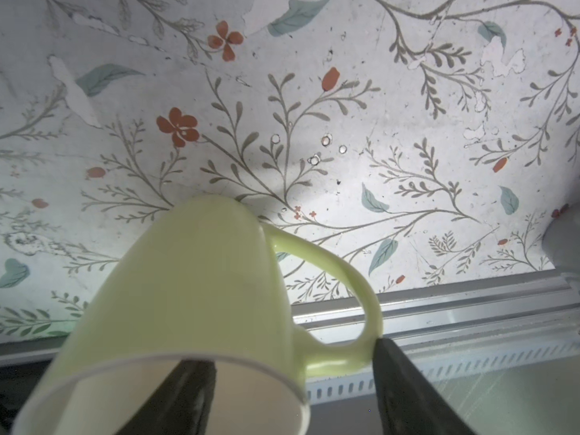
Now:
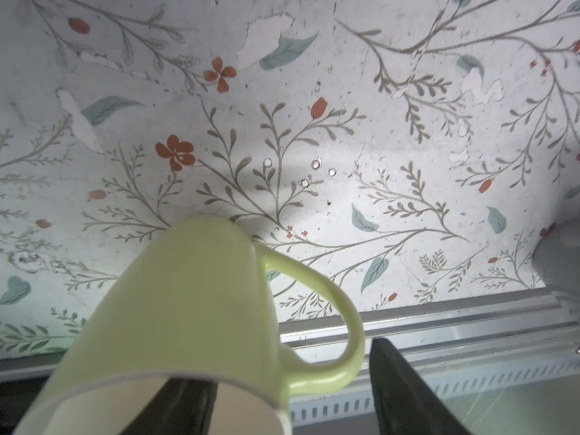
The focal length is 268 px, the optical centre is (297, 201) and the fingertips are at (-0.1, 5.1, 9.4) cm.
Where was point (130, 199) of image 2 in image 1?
[130, 177]
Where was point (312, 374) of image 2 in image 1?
[330, 355]
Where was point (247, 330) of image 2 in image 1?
[259, 312]
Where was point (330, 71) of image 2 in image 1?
[344, 38]
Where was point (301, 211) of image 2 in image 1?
[309, 190]
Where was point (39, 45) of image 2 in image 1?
[26, 5]
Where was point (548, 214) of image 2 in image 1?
[561, 194]
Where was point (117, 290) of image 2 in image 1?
[122, 271]
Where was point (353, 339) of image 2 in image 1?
[370, 320]
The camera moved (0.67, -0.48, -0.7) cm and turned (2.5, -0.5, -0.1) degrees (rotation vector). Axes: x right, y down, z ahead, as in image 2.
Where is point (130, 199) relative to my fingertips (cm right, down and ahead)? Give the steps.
Match in image 1: (130, 177)
Lens distortion: small, but non-square pixels can throw off triangulation
Depth ≈ 15.6 cm
Right of the camera = (x - centre x) * depth / focal length = (130 - 297) * 15.6 / 268 = -9.7 cm
Down from the camera = (y - centre y) * depth / focal length = (199 - 201) * 15.6 / 268 = -0.1 cm
Offset = (right, down, depth) - fingertips = (-9.7, -0.1, 15.6) - (-0.1, 5.1, 9.4) = (-9.6, -5.2, 6.2) cm
Would closing now pinch that exact spot? no
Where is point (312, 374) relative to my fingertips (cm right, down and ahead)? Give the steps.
Match in image 1: (330, 355)
Lens distortion: small
Corrected for the turn = (330, 355) rotated by (-2.5, 0.5, 0.1) degrees = (333, 371)
Disparity in x = 333 - 312 = 21 px
Pixels from centre = 333 - 297 = 36 px
Depth = (focal length * move right - pixels from centre * move ahead) / disparity = (268 * 0.67 - 36 * (-0.7)) / 21 = (179.56 - (-25.2)) / 21 = 204.76 / 21 = 9.8 cm
Right of the camera ≈ 0.6 cm
Down from the camera ≈ 5.9 cm
Offset = (right, down, depth) - fingertips = (0.6, 5.9, 9.8) - (-0.1, 5.1, 9.4) = (0.7, 0.8, 0.4) cm
Would closing now pinch that exact spot? yes
